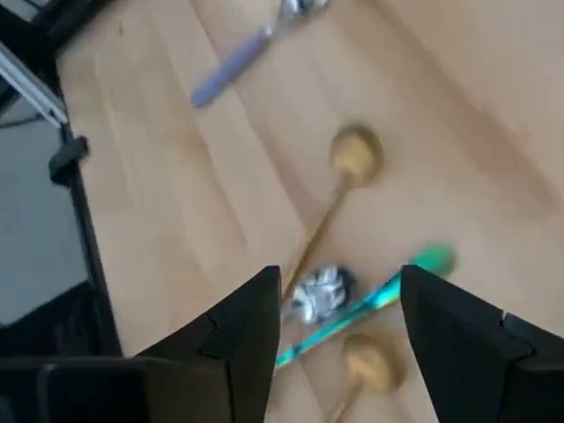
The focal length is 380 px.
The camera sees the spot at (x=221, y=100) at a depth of 34.7cm.
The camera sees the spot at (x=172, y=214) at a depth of 34.1cm.
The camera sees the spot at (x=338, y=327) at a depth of 23.6cm.
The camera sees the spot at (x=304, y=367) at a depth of 24.8cm.
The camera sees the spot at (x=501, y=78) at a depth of 23.2cm.
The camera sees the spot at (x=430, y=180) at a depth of 23.8cm.
